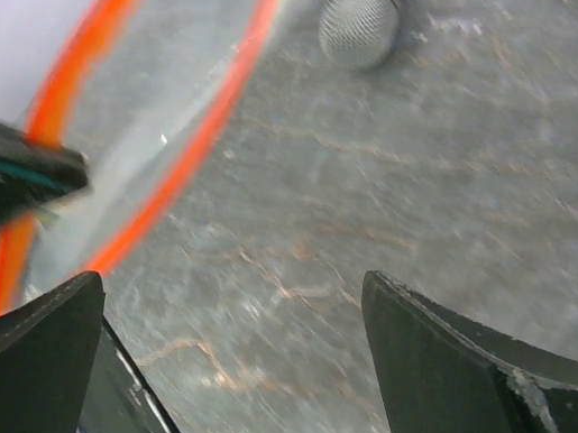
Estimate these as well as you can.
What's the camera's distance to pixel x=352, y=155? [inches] 12.0 inches.
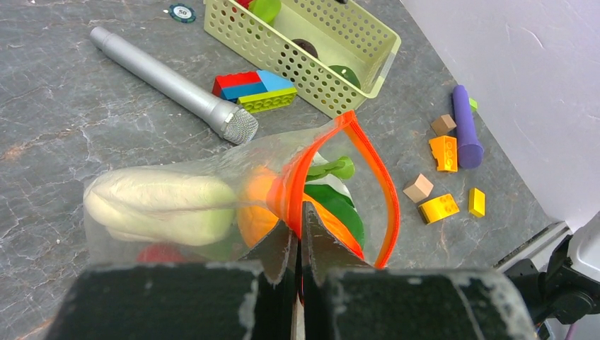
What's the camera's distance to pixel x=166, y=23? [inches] 18.1 inches.
